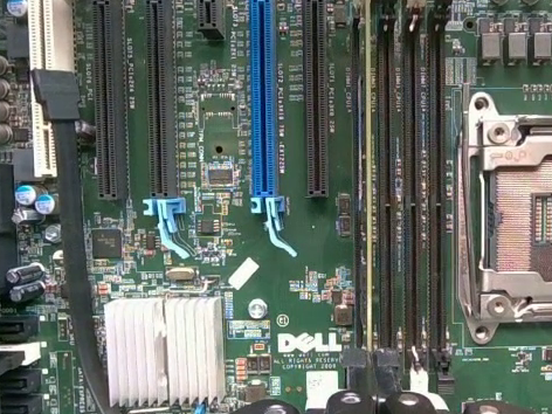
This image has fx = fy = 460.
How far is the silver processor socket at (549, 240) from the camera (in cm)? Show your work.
True span ≈ 8.4 cm
Edges: (548, 116), (550, 321)
Apparent span = √((550 - 548)² + (321 - 116)²) = 205 px
Distance = focal length × true span / apparent span = 460 × 8.4 / 205 = 18.8 cm
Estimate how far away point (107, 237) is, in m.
0.19
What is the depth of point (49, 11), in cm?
17.1
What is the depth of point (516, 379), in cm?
19.5
